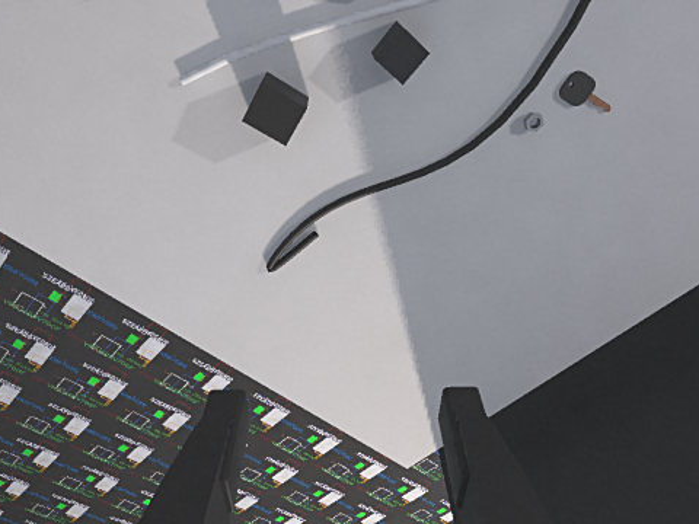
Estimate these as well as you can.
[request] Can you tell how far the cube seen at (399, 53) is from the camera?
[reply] 32.1 cm
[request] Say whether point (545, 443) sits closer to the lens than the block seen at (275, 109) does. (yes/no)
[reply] no
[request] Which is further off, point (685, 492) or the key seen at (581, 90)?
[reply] point (685, 492)
